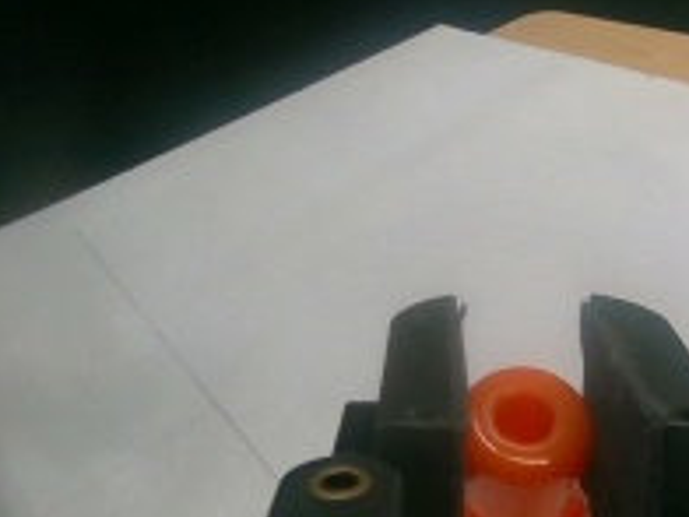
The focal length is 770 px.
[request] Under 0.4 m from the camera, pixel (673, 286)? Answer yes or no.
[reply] yes
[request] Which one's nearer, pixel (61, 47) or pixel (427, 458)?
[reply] pixel (427, 458)
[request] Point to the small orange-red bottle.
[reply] (525, 427)
